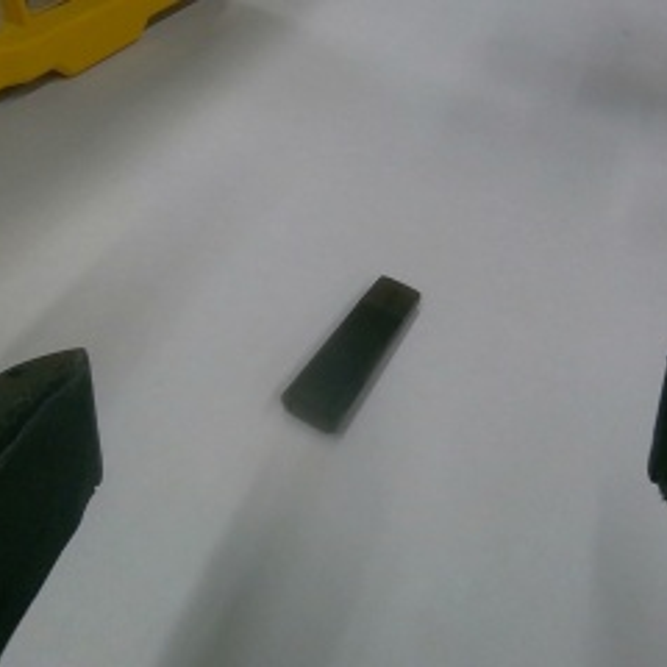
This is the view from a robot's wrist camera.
**Please work out how wide the bar at [351, 351] is.**
I'd say 1.8cm.

**Depth estimate for the bar at [351, 351], please.**
That's 18.5cm.

